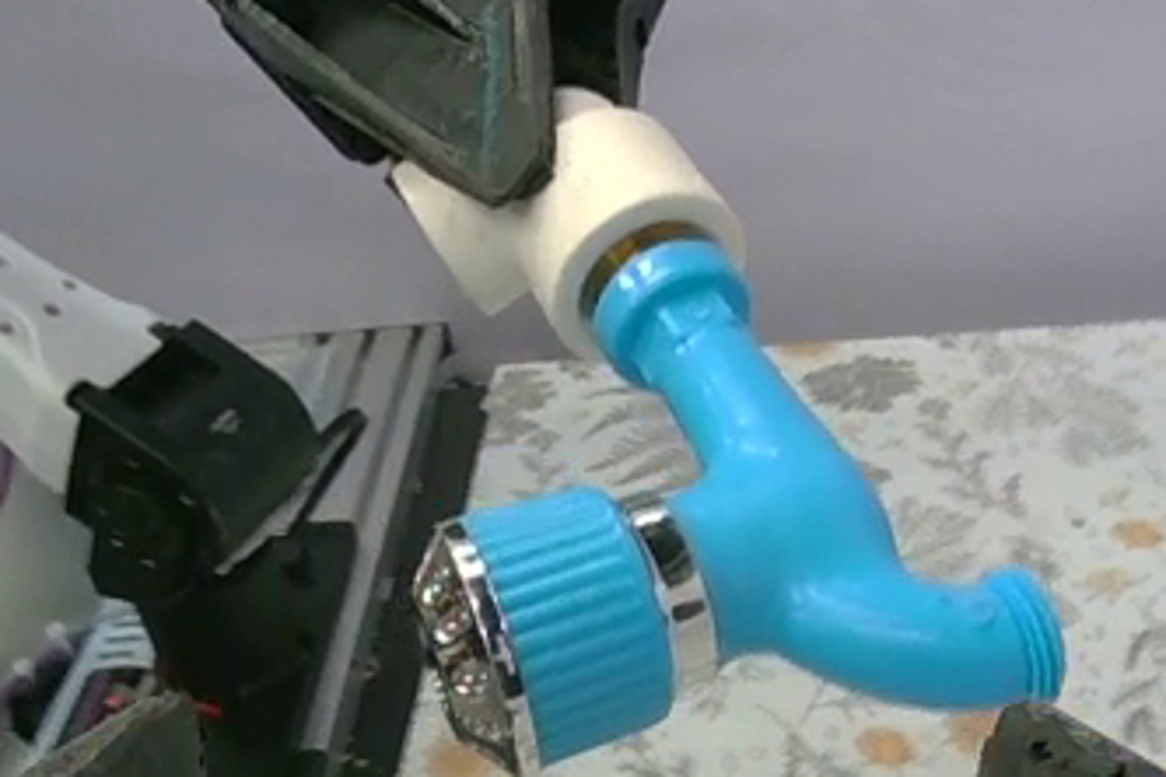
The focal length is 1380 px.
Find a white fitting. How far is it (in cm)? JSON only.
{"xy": [625, 176], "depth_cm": 23.5}
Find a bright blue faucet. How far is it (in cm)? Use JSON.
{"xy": [579, 607], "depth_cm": 18.4}
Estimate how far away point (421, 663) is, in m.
0.593
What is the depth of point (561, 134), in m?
0.244
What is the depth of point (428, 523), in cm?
68.1
